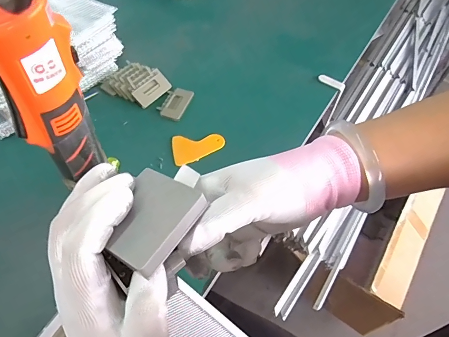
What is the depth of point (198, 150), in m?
0.693
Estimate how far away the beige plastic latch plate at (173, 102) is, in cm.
74.8
